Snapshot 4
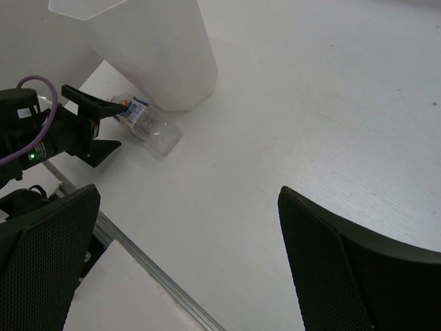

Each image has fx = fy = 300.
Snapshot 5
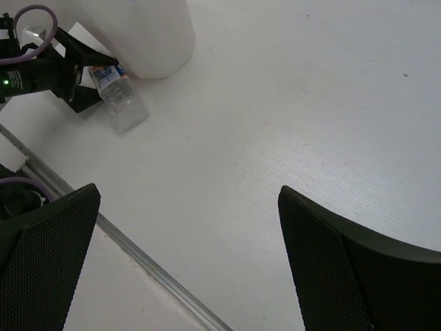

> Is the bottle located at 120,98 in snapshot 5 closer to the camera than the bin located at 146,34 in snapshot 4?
no
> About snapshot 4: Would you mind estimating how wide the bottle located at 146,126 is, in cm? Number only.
6.4
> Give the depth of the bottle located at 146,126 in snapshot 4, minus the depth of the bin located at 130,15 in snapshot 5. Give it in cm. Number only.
14.3
